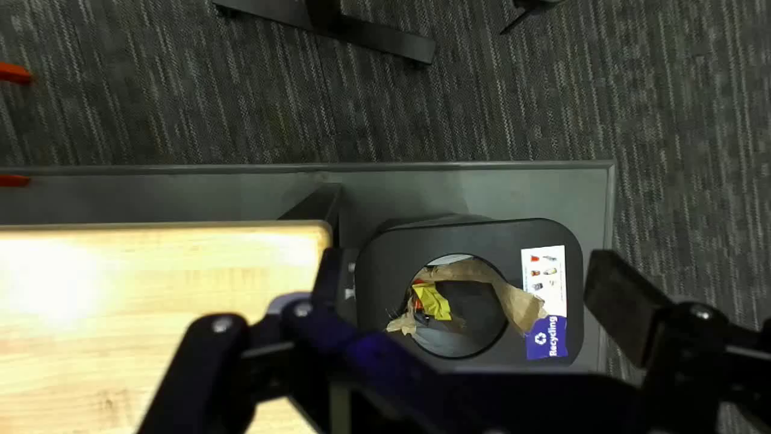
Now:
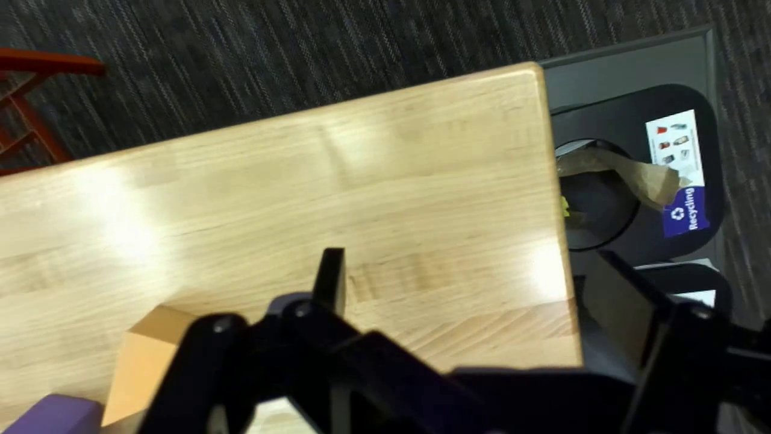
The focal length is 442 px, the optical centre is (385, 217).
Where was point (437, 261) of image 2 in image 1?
hidden
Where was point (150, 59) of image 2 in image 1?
[82, 81]
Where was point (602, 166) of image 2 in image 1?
[485, 278]
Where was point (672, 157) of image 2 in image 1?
[541, 285]
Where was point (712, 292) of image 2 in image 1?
hidden
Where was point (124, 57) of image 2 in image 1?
[55, 73]
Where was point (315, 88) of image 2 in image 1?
[245, 143]
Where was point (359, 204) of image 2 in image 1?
[129, 331]
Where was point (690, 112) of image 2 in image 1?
[561, 247]
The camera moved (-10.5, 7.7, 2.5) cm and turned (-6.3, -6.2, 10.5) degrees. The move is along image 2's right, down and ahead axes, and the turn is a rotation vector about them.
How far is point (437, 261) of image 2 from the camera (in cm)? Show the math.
In image 1: hidden, so can't triangulate
Estimated depth: about 29.8 cm
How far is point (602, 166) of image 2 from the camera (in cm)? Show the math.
In image 1: (485, 278)
Lens distortion: small
Corrected for the turn = (485, 278) rotated by (6.3, 6.2, -10.5) degrees = (541, 206)
Parallax in x = 541 - 602 = -61 px
Pixels from centre = 541 - 385 = 156 px
Depth = (focal length * move right - pixels from centre * move ahead) / parallax = (442 * (-10.5) - 156 * 2.5) / (-61) = (-4641 - 390) / (-61) = -5031 / (-61) = 82.5 cm
